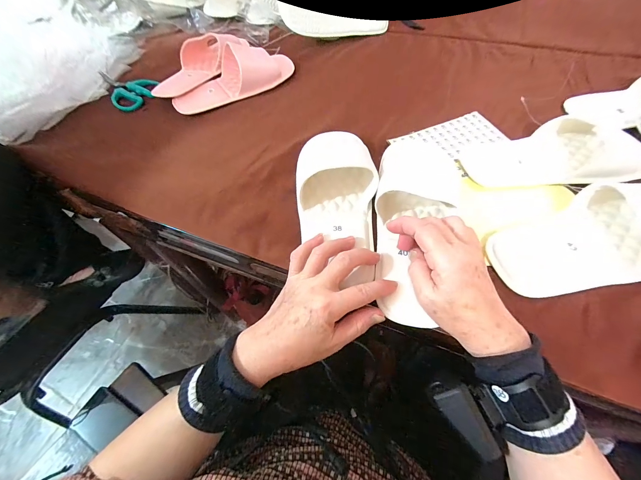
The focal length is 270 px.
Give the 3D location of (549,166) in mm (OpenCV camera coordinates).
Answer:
(300, -96, 357)

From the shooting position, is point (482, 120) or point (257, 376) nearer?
point (257, 376)

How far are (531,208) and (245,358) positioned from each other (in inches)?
14.04

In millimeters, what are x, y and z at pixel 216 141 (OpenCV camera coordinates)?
(-161, -152, 421)

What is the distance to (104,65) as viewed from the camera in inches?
21.05

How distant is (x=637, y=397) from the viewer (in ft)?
0.768

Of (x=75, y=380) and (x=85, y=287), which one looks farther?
(x=75, y=380)

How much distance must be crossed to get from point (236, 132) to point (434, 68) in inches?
15.03

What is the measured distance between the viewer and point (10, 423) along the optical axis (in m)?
0.963

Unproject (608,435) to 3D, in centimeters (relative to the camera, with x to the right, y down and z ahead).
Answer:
(48.5, 33.0, 45.8)

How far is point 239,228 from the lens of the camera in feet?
1.095

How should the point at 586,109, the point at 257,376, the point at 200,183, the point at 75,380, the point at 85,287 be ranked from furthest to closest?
the point at 75,380, the point at 85,287, the point at 586,109, the point at 200,183, the point at 257,376

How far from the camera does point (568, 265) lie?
0.907 ft

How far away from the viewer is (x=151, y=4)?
0.633 m

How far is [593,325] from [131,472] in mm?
441

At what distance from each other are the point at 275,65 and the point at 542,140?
44.4cm

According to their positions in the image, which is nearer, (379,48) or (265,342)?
(265,342)

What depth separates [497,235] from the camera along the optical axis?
0.997 ft

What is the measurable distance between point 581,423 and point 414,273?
0.162 metres

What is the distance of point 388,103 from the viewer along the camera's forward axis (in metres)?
0.453

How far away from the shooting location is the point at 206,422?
239 mm

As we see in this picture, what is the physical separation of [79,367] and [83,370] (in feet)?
0.065

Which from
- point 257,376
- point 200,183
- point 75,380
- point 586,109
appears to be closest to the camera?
point 257,376
